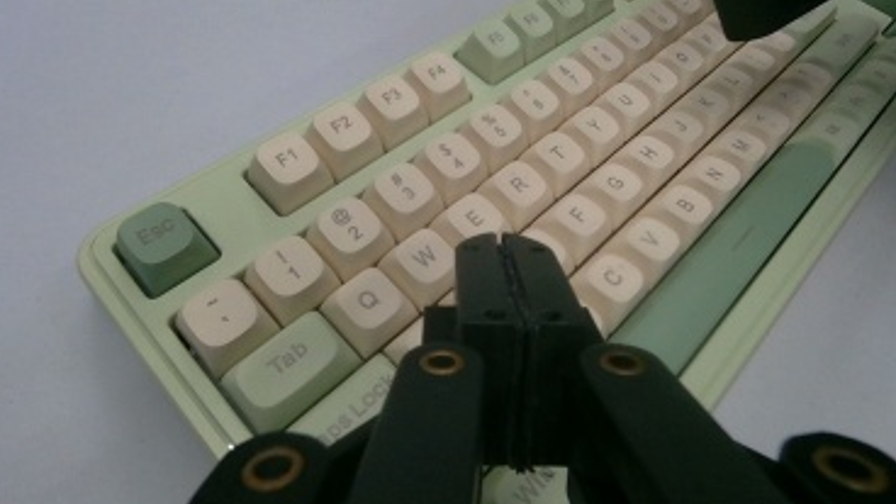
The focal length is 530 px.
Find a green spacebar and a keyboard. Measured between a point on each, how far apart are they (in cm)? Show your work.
Green spacebar: pixel (673, 320), depth: about 13.8 cm
Keyboard: pixel (668, 147), depth: about 17.0 cm
Gap across the image: about 5.3 cm
Depth gap = 17.0 - 13.8 = 3.2 cm
Distance = sqrt(gap across the image^2 + depth gap^2) = sqrt(5.3^2 + 3.2^2) = 6.2 cm
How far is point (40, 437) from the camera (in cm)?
13.6
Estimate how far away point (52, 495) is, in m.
0.129
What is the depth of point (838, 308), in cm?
17.6
